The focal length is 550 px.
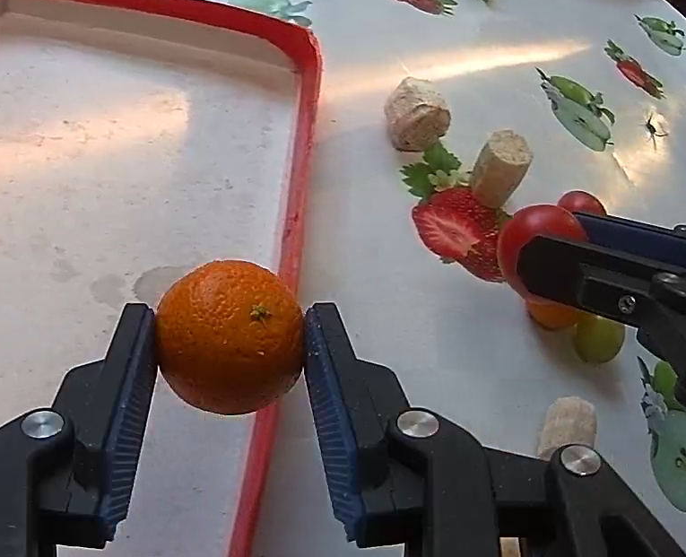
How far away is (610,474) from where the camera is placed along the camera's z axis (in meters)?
0.073

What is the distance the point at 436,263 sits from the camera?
0.263 meters

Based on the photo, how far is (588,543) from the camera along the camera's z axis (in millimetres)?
61

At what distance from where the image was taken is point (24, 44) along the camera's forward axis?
0.254 meters

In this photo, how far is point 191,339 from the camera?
0.363 feet

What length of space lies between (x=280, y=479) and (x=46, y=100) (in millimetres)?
209

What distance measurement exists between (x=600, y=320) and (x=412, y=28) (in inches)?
10.23

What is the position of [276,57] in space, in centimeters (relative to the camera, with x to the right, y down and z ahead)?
(-3.6, -12.7, 30.0)

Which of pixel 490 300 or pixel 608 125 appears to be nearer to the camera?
pixel 490 300

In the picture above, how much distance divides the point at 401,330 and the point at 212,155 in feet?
0.393

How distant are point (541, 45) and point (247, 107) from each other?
0.312 metres

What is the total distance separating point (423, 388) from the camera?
0.224 metres

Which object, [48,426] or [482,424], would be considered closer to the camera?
[48,426]

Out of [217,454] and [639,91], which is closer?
[217,454]

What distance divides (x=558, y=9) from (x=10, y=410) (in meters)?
0.605

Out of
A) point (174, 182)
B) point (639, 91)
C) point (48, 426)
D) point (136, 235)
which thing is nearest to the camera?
point (48, 426)

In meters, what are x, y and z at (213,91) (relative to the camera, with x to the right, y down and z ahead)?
(-0.068, -0.099, 0.277)

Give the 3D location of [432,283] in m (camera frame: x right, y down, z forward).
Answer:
(0.042, 0.003, 0.255)

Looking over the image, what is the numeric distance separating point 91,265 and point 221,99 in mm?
123

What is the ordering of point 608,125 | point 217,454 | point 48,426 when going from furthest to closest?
point 608,125 > point 217,454 > point 48,426

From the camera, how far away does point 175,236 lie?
22.2 centimetres

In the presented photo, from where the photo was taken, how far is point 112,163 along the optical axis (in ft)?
0.755

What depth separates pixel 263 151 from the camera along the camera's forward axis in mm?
265
